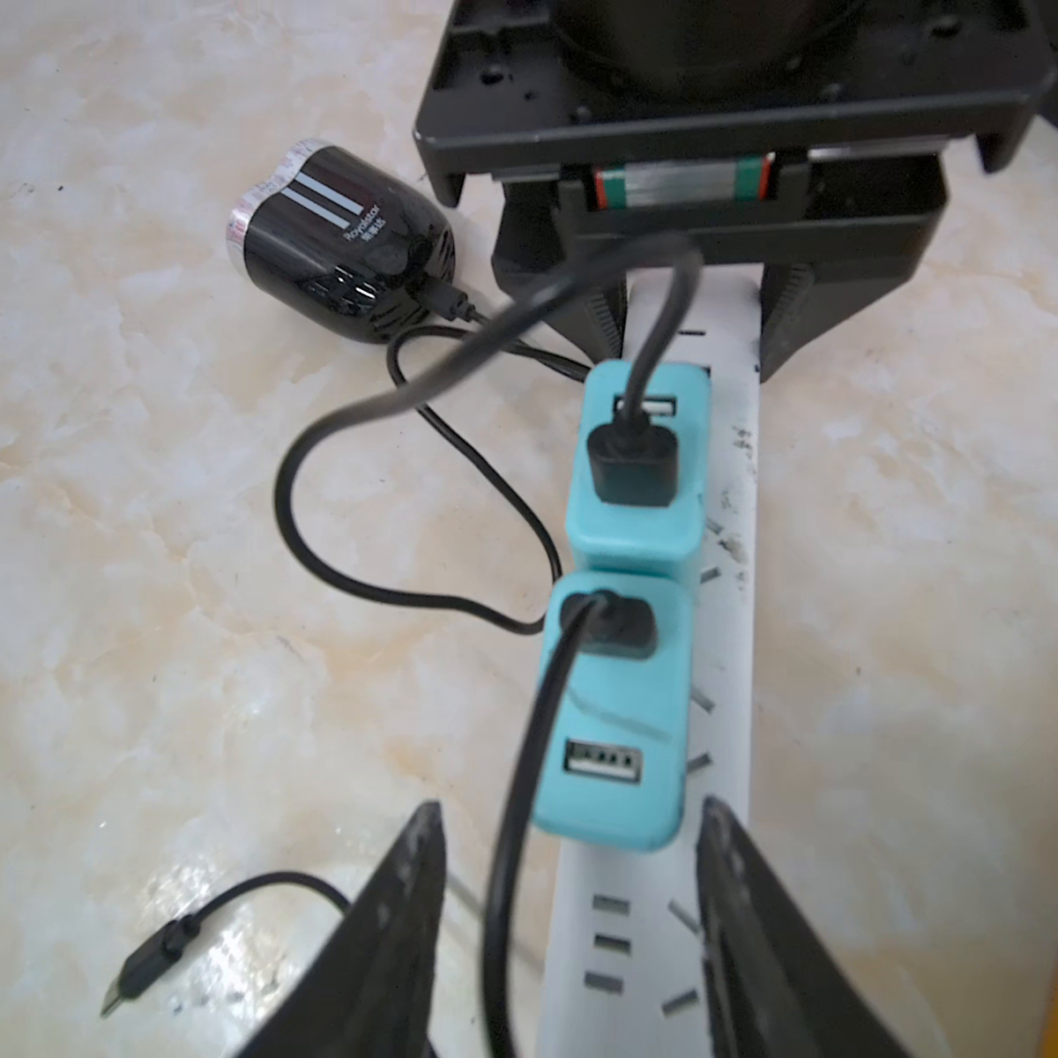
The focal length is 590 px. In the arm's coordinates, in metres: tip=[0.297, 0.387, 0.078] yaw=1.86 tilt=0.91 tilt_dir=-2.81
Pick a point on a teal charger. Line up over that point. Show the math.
Teal charger: at (615, 765)
Where the gripper would land: (573, 844)
Offset right in the image ≈ 0.008 m
Offset up in the image ≈ 0.011 m
Image right, in the arm's axes = (cos(yaw), sin(yaw)) = (cos(1.86), sin(1.86)) = (-0.285, 0.958)
Image up, in the arm's axes = (-sin(yaw), cos(yaw)) = (-0.958, -0.285)
Move = offset right × image right + offset up × image up = 0.008 × (-0.285, 0.958) + 0.011 × (-0.958, -0.285) = (-0.013, 0.005) m
Goal = tip + move = (0.297, 0.387) + (-0.013, 0.005) = (0.284, 0.392) m
Length of the move = √((-0.013)² + 0.005²) = 0.014 m
Lined up before the move (within 0.02 m)? 0.014 < 0.02, so yes
